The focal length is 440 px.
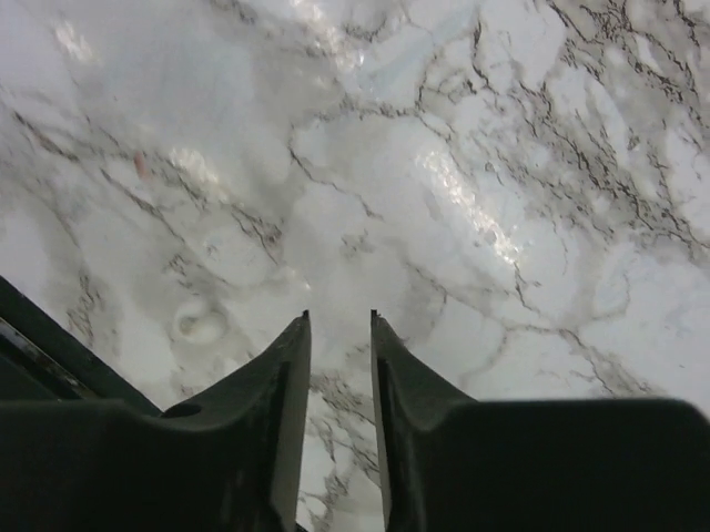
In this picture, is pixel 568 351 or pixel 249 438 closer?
pixel 249 438

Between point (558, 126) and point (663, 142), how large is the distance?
0.176 ft

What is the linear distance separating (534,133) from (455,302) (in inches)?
3.54

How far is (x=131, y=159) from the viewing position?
0.197 metres

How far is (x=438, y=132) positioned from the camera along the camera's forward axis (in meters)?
0.200

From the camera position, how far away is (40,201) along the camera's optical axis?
0.201 metres

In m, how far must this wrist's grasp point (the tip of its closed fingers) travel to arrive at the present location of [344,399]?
0.106

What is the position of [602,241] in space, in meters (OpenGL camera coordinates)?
(0.125, 0.014, -0.220)

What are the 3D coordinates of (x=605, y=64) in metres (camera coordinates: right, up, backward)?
(0.112, 0.092, -0.195)

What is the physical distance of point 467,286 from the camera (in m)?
0.224

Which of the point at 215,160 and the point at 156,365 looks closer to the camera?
the point at 215,160

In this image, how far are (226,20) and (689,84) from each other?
21.0 cm

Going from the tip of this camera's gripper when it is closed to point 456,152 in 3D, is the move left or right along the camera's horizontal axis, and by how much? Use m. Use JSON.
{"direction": "right", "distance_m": 0.052}

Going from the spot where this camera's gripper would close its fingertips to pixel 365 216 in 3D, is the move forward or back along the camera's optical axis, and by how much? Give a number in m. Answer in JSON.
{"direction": "forward", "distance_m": 0.061}

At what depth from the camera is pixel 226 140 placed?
0.196 meters

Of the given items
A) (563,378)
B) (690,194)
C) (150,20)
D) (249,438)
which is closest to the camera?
(249,438)

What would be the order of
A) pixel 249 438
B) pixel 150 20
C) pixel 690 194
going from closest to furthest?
pixel 249 438 → pixel 150 20 → pixel 690 194

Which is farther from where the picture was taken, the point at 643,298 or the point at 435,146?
the point at 643,298

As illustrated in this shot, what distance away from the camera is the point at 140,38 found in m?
0.182

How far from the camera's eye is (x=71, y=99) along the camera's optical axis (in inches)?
7.40

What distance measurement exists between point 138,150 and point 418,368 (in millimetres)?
168

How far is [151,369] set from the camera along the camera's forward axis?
23.0 cm

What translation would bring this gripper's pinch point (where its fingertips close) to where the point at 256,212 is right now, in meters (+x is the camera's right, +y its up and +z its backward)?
(-0.042, 0.046, -0.058)

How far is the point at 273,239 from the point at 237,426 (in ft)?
0.509

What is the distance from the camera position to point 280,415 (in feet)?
0.302

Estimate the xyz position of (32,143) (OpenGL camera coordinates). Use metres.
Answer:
(-0.146, 0.056, -0.193)

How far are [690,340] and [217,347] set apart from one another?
0.854ft
